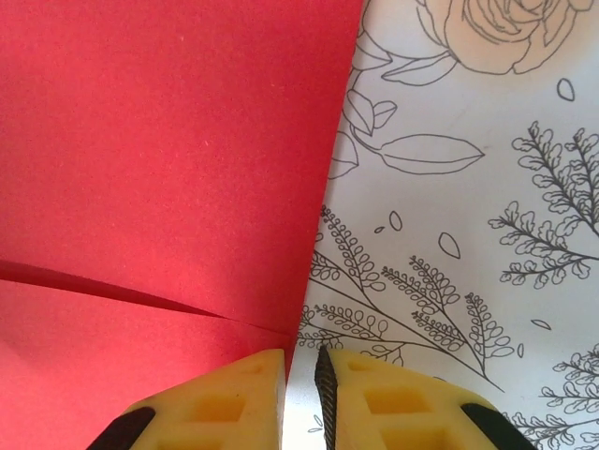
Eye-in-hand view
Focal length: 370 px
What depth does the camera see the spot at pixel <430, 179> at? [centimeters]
Estimated at 7.7 cm.

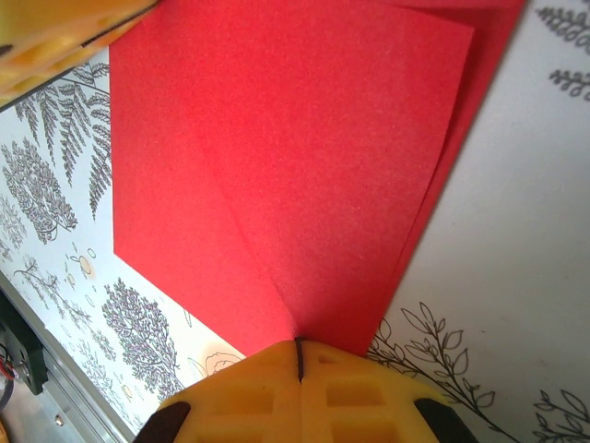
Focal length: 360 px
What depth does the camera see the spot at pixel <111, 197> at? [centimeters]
Estimated at 12.8 cm.

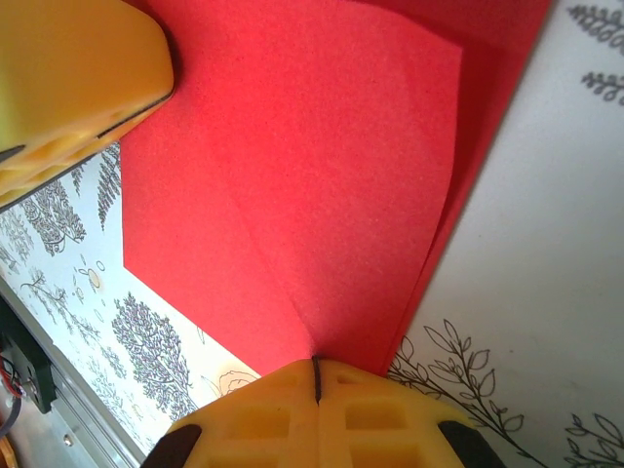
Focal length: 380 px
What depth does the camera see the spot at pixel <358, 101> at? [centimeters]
Estimated at 6.4 cm.

